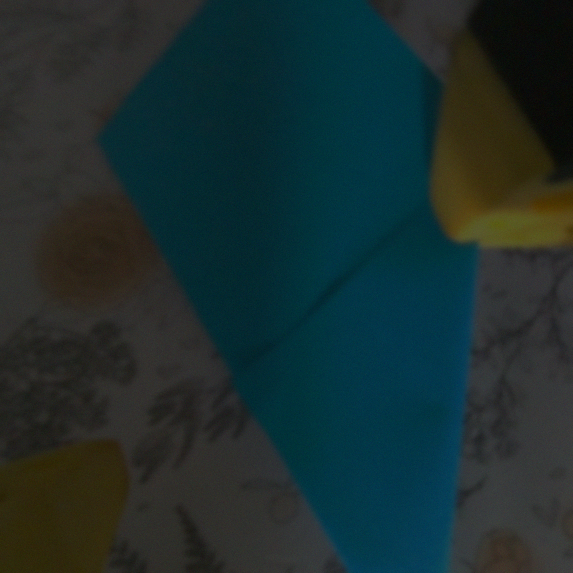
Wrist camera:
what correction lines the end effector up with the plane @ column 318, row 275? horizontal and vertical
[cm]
left 1.0 cm, up 1.8 cm
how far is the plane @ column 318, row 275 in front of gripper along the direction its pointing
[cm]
5.0 cm
